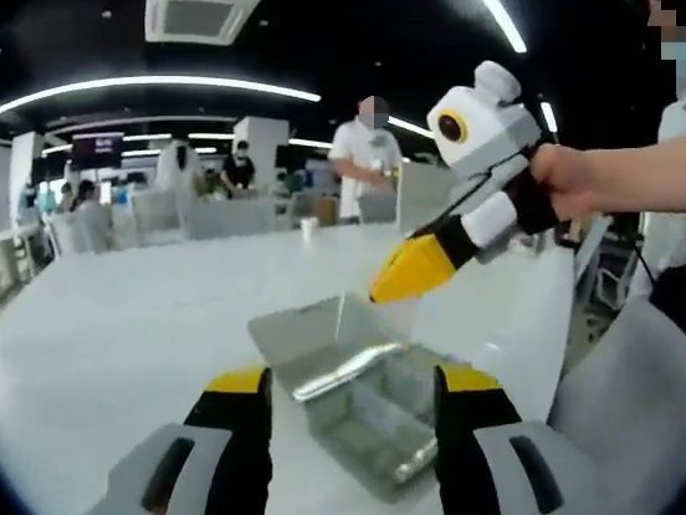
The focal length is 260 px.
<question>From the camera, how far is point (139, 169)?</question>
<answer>~4.22 m.</answer>
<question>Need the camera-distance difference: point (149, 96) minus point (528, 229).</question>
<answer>~3.05 m.</answer>
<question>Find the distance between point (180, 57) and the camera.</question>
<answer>~2.15 m.</answer>
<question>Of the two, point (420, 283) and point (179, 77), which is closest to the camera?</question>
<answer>Point (420, 283).</answer>
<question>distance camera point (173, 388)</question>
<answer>~0.24 m.</answer>
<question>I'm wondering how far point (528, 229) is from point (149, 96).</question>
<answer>~5.66 m.</answer>
